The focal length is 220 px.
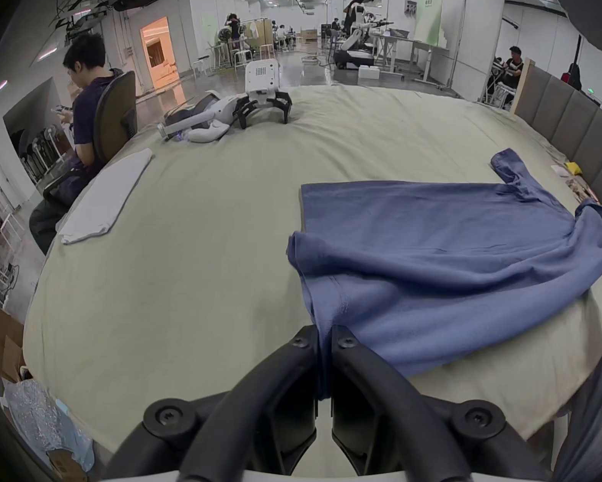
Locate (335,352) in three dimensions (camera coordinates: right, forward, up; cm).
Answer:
(1.3, 8.1, -4.6)

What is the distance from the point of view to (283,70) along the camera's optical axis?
3199 millimetres

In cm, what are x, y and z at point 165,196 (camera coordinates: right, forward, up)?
(-28.8, 39.6, 8.9)

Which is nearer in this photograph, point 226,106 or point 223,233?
point 223,233

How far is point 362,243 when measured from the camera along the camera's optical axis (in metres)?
0.257

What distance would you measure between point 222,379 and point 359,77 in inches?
143.61

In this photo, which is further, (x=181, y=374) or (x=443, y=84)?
(x=443, y=84)

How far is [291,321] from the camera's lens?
233 millimetres

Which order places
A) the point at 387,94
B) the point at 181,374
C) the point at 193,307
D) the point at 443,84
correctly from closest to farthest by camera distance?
the point at 181,374 < the point at 193,307 < the point at 387,94 < the point at 443,84

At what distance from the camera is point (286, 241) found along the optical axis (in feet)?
0.982

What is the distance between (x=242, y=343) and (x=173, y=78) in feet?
24.328

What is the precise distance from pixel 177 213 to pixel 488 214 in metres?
0.549

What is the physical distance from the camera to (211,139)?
0.511 meters

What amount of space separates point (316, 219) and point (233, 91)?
11.011ft

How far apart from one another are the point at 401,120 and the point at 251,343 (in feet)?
2.139

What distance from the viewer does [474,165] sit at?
0.381 metres

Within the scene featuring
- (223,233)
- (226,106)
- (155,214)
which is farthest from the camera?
(226,106)

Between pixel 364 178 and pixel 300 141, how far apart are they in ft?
0.639

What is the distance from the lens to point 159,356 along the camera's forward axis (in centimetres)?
21.3

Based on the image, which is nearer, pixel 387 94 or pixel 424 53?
pixel 387 94

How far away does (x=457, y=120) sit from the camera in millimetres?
546

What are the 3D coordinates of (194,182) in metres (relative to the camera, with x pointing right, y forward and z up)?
(-0.224, 0.409, 0.118)

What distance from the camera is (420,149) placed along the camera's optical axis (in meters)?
0.422
